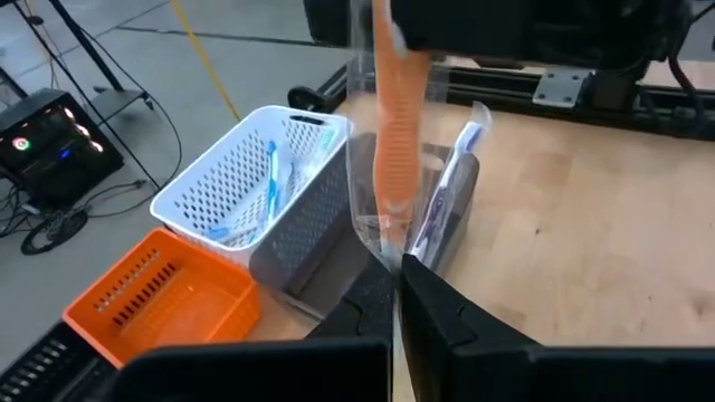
The point at (77, 70) appears at a camera distance of 115.6 inches.
The distance from the camera to the point at (561, 133) is 17.3 inches.
As the crow flies, the point at (383, 329) to the point at (571, 273) is 12.4 inches.
Between the point at (571, 273) and the point at (323, 327), the greater distance from the camera belongs to the point at (571, 273).
Straight-line distance, the point at (77, 70) to the point at (561, 133): 146.4 inches.
Between the point at (517, 53) and the point at (164, 106), the lens is nearest to the point at (517, 53).
The point at (383, 329) lies at roughly 2.5 inches from the camera.
